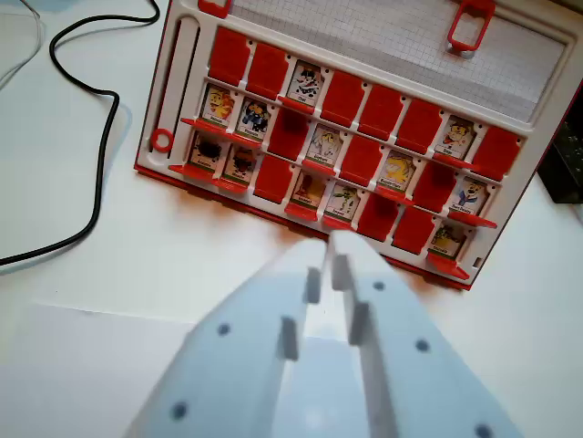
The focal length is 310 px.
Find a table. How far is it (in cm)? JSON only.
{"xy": [110, 274], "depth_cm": 23.3}
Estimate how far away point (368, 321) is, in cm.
7.0
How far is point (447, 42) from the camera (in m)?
0.23
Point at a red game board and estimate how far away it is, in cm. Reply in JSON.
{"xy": [173, 87], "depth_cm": 25.3}
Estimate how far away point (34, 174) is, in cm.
26.1
